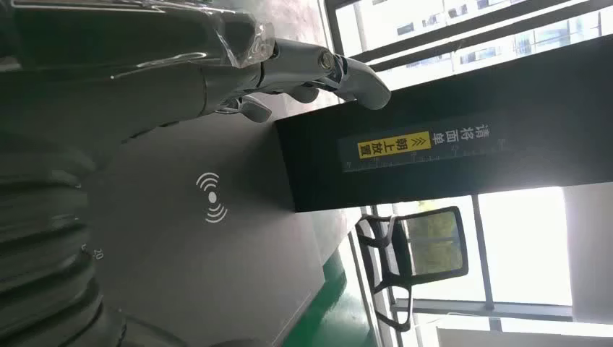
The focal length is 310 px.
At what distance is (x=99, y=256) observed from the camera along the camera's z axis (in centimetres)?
18.5
